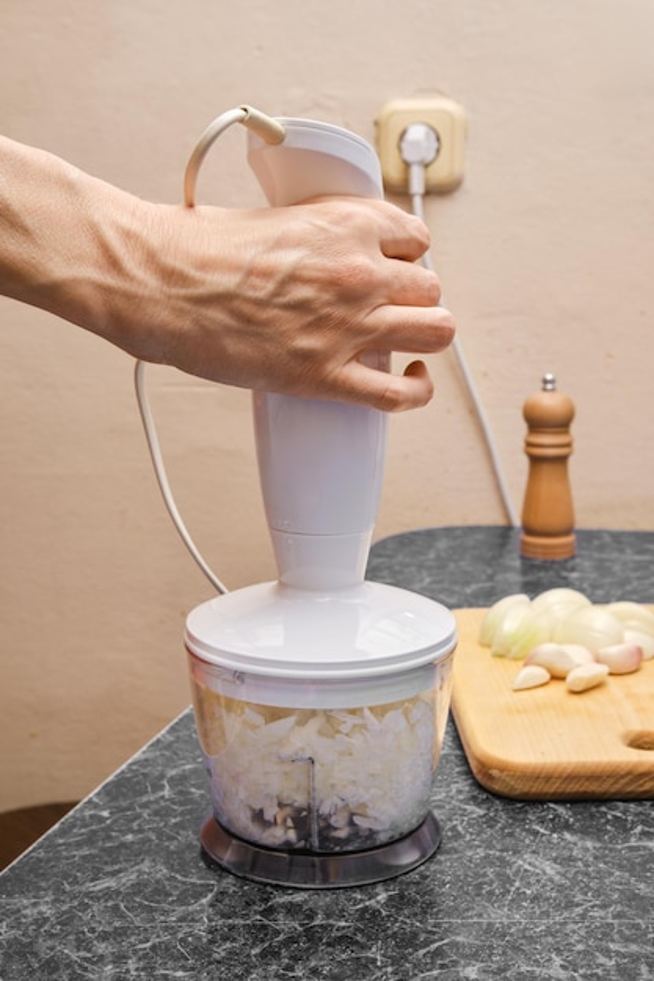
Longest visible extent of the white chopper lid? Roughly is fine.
12 centimeters
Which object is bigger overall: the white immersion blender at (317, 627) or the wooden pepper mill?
the white immersion blender
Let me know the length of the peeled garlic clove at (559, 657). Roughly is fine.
4 centimeters
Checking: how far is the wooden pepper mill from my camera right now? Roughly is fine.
124 centimeters
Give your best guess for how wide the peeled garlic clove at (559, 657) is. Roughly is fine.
2 centimeters
